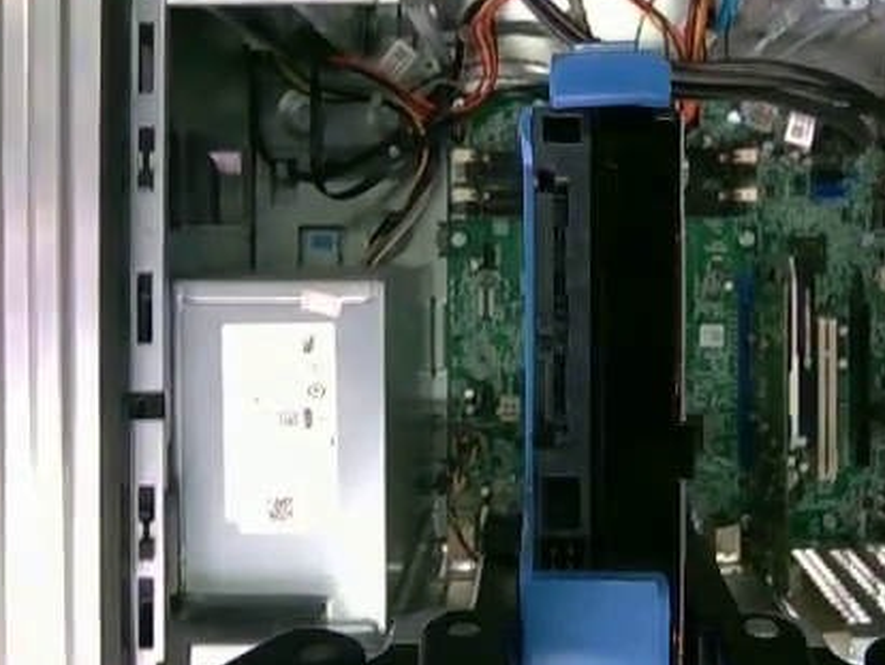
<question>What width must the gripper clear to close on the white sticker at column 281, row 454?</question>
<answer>About 0.042 m</answer>
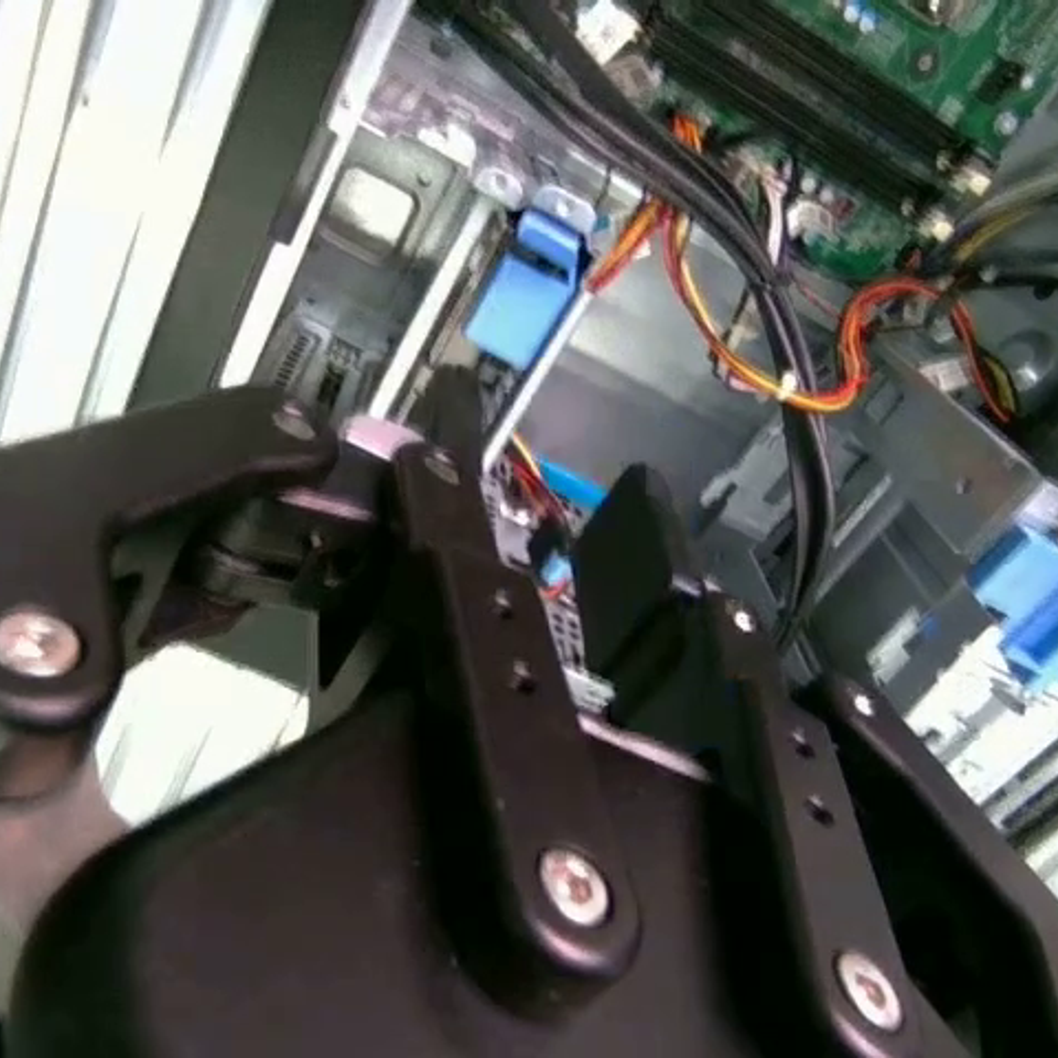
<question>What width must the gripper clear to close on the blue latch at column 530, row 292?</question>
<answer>About 0.023 m</answer>
